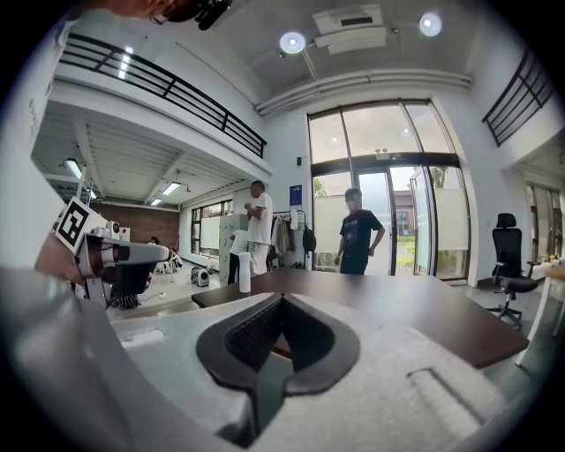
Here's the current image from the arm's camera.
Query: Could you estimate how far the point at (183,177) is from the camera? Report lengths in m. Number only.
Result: 2.91
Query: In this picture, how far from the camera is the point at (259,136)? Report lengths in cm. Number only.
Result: 303
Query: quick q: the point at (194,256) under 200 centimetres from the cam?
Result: No
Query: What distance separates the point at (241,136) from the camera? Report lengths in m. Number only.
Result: 2.54
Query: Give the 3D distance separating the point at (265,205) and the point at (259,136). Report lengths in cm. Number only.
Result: 252
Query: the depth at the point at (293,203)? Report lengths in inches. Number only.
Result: 111
